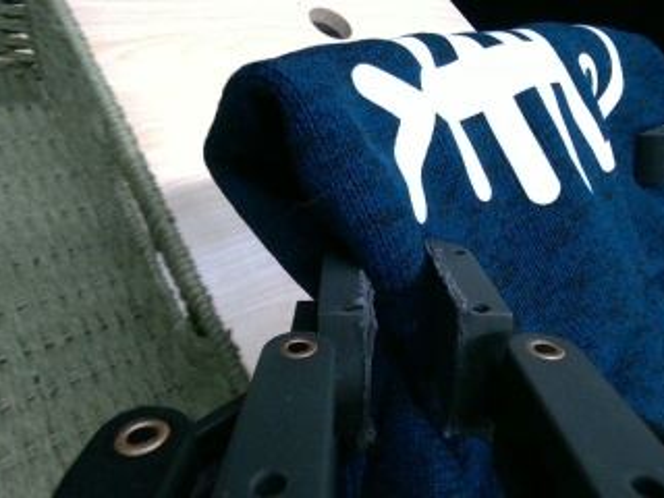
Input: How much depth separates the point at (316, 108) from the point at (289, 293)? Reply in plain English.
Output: Measured from the camera, the point at (289, 293) sits behind the point at (316, 108) by 221 mm.
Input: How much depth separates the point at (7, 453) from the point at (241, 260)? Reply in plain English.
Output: Measured from the camera, the point at (241, 260) sits behind the point at (7, 453) by 99 mm.
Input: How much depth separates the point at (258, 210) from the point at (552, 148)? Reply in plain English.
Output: Measured from the camera, the point at (552, 148) sits behind the point at (258, 210) by 40 mm.
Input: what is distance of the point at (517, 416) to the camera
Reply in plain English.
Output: Relative to the camera, the point at (517, 416) sits at a depth of 64 mm.
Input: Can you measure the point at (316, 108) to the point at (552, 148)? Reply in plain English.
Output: Straight-line distance, the point at (316, 108) to the point at (552, 148): 98 mm.
